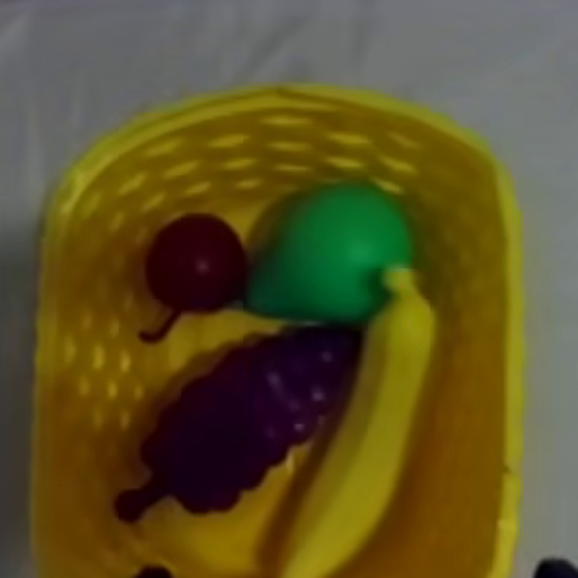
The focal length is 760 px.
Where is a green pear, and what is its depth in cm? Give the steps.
Location: (335, 252)
Opposite edges: (294, 320), (378, 190)
Size in the image = √((378 − 294)² + (320 − 190)²) = 155 px
True size ≈ 7.3 cm
Distance from the camera = focal length × true size / size in the image = 760 × 7.3 / 155 = 35.8 cm
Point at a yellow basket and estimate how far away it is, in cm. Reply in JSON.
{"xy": [267, 109], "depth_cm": 30.4}
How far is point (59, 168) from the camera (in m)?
0.426
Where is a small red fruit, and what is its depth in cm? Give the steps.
Location: (193, 263)
Opposite edges: (160, 229), (201, 311)
Size in the image = √((201 − 160)² + (311 − 229)²) = 92 px
True size ≈ 4.4 cm
Distance from the camera = focal length × true size / size in the image = 760 × 4.4 / 92 = 36.3 cm
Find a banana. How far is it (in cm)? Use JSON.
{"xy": [355, 446], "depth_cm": 33.6}
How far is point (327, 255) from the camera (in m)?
0.336
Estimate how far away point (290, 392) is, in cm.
33.4
